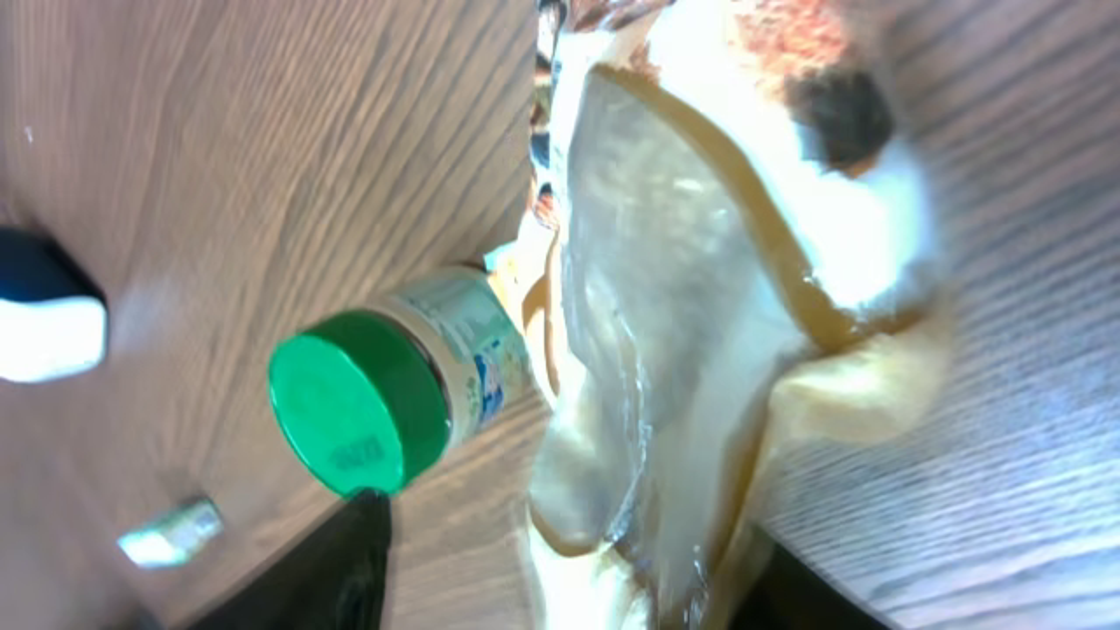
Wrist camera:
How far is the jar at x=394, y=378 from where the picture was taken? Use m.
The jar at x=394, y=378 sits about 0.180 m away.

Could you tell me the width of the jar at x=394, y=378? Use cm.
5.6 cm

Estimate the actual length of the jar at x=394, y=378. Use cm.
It measures roughly 9.3 cm.

